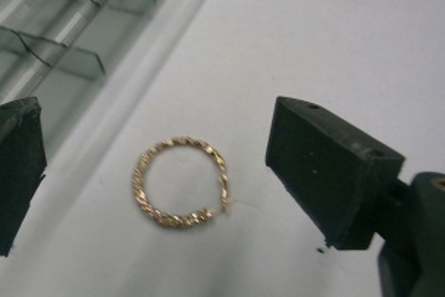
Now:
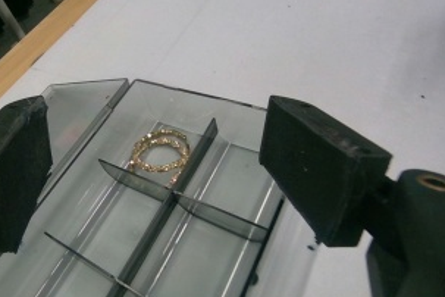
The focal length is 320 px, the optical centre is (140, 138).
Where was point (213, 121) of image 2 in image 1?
out of view
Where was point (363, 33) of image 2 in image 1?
out of view
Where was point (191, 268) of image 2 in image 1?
[90, 39]
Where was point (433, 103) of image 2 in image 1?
out of view
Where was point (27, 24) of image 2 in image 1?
out of view
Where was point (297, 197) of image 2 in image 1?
on the gripper
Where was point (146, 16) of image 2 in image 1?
out of view
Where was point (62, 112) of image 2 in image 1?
out of view
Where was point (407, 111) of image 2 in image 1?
out of view
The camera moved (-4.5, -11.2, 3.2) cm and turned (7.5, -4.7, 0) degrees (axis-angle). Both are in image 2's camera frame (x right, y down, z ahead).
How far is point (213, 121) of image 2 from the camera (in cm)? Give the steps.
Same point in image 1: out of view, so can't triangulate
Estimated depth ≈ 21.5 cm
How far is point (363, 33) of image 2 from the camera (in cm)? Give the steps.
Same point in image 1: out of view, so can't triangulate
Estimated depth ≈ 25.9 cm
